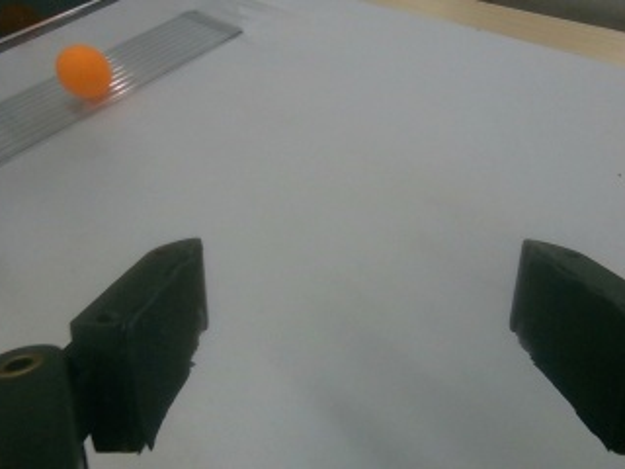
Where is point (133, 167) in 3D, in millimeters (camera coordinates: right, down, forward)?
(-126, -47, 301)

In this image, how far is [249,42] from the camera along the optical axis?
39.8cm

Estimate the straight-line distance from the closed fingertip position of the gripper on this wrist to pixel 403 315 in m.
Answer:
0.101

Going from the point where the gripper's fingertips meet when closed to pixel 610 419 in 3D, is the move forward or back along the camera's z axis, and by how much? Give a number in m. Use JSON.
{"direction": "back", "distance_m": 0.041}

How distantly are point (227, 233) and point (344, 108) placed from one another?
0.135 m

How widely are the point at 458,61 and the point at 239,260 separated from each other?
0.241 metres

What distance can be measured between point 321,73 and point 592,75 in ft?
0.667

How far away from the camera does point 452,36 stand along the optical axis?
362 mm

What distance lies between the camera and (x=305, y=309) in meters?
0.211

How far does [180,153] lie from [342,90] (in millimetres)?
132

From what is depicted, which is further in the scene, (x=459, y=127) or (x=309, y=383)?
(x=459, y=127)

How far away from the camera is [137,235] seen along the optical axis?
0.258 m

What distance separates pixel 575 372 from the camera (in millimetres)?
79

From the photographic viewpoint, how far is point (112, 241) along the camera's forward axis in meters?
0.257

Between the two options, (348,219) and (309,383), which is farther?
(348,219)

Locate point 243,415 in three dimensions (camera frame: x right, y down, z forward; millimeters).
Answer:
(-30, 77, 182)

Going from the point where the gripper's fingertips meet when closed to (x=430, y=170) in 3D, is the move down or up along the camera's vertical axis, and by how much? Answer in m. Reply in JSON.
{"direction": "up", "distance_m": 0.046}

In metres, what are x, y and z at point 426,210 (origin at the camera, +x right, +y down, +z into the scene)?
(0.066, -0.014, 0.243)

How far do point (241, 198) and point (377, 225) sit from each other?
0.289ft

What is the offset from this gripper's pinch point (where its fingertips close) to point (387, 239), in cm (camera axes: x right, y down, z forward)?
(3.0, -0.4, 12.1)

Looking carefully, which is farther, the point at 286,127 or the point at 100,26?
the point at 100,26

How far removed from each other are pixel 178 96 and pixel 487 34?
26.6 cm

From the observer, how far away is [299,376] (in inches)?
7.47

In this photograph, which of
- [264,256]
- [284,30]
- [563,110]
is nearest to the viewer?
[264,256]

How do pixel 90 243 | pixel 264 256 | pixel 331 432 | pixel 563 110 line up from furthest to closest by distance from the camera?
pixel 563 110 → pixel 90 243 → pixel 264 256 → pixel 331 432

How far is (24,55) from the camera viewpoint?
375mm

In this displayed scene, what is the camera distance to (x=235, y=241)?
246mm
